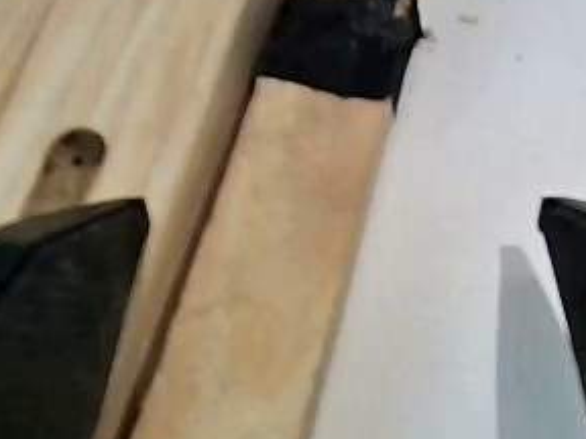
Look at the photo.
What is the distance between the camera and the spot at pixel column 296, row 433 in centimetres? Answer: 10.1
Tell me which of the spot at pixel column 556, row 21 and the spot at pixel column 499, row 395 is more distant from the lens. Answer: spot at pixel column 556, row 21
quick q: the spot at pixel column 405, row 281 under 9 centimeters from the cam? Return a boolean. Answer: False
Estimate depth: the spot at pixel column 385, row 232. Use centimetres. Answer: 12.1
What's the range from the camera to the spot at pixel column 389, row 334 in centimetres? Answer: 11.5
